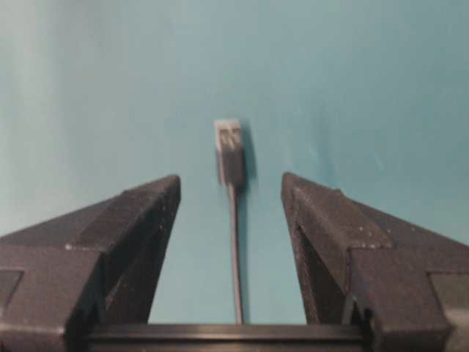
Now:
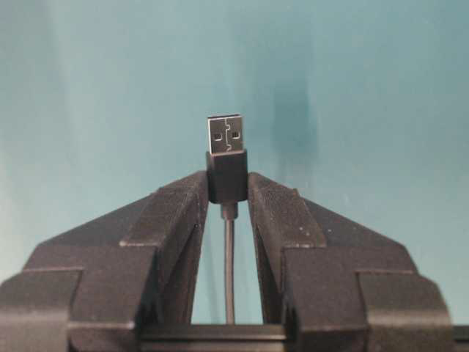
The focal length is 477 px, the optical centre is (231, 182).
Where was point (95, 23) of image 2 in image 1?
out of view
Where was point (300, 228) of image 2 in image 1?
on the gripper
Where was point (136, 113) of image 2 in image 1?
[132, 52]
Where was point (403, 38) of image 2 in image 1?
out of view
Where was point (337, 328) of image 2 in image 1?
on the gripper
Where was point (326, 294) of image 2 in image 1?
on the gripper
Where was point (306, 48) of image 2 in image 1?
out of view
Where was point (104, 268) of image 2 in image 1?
on the gripper
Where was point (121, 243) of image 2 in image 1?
on the gripper
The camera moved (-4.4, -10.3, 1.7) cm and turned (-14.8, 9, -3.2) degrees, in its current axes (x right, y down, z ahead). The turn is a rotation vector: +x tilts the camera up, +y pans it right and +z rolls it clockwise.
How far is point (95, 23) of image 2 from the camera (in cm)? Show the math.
Match in image 1: out of view, so can't triangulate
Depth by eye ≈ 18.7 cm
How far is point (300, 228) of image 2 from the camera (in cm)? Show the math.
Match in image 1: it moves with the camera, so can't triangulate
Depth by eye ≈ 9.8 cm
